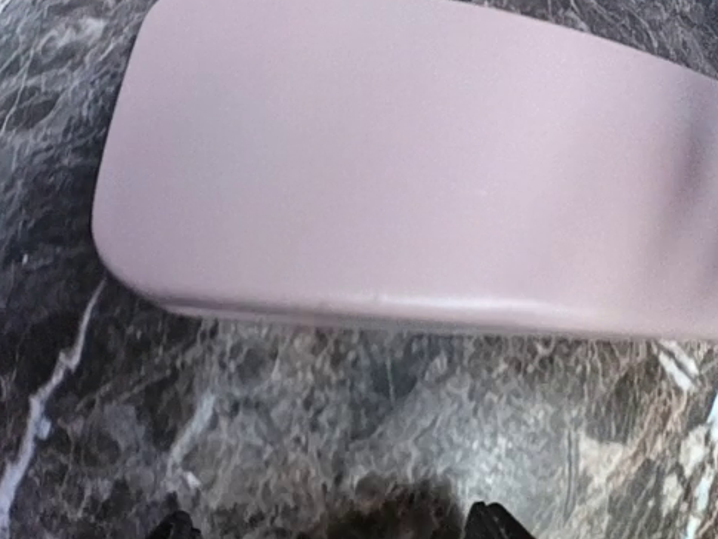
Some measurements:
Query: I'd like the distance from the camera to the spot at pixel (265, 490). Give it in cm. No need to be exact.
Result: 10 centimeters
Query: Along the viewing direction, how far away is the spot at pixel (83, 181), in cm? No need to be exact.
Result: 11 centimeters
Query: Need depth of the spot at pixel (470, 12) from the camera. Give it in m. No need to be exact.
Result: 0.10 meters
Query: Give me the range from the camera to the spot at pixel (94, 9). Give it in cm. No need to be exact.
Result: 12 centimeters
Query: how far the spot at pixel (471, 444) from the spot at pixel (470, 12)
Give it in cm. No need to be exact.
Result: 9 centimeters
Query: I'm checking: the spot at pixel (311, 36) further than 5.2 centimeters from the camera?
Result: yes
